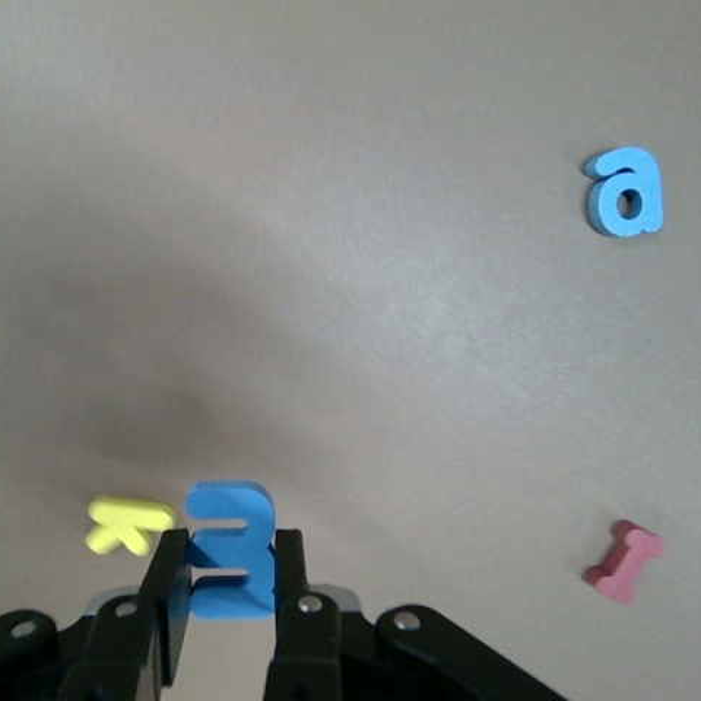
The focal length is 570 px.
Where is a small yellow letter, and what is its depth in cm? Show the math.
Pixel: (130, 523)
Opposite edges: (130, 551), (132, 498)
Apparent size = √((132 − 130)² + (551 − 498)²) = 53 px
Actual size ≈ 2.2 cm
Distance from the camera = focal length × actual size / apparent size = 570 × 2.2 / 53 = 23.7 cm
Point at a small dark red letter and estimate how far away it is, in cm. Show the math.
Pixel: (627, 561)
Opposite edges: (603, 594), (643, 528)
Apparent size = √((643 − 603)² + (594 − 528)²) = 77 px
Actual size ≈ 3.2 cm
Distance from the camera = focal length × actual size / apparent size = 570 × 3.2 / 77 = 23.7 cm
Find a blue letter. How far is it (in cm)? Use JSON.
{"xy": [230, 548], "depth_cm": 14.6}
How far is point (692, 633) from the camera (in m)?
0.24
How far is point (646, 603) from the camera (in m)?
0.23
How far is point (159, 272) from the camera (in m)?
0.22
